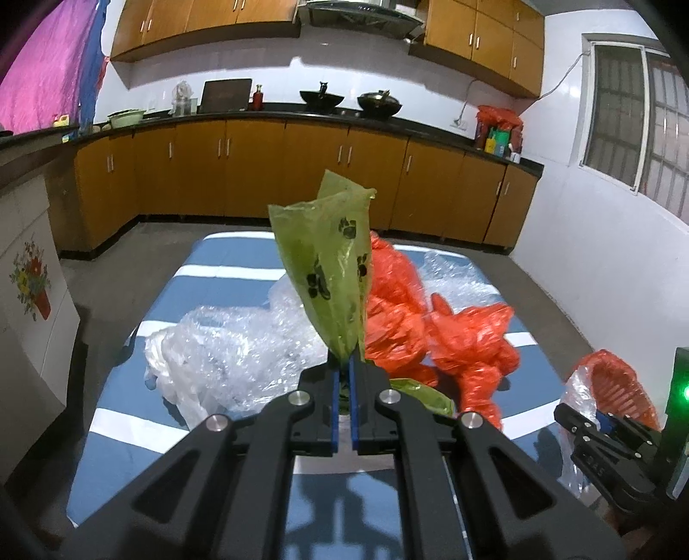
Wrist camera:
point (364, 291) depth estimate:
10.5 cm
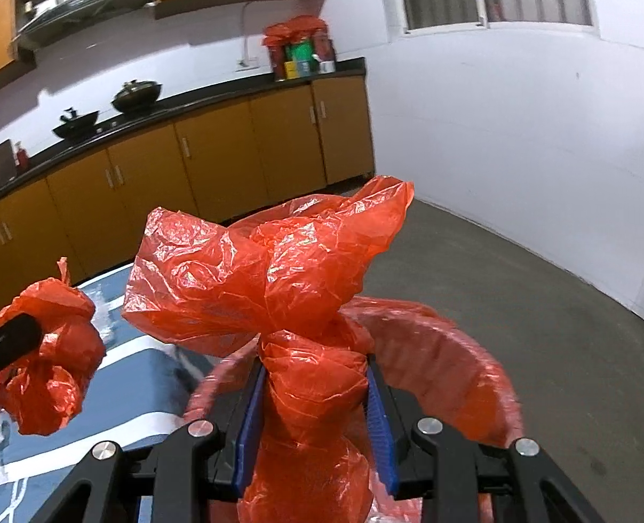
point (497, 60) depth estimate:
103.7 cm
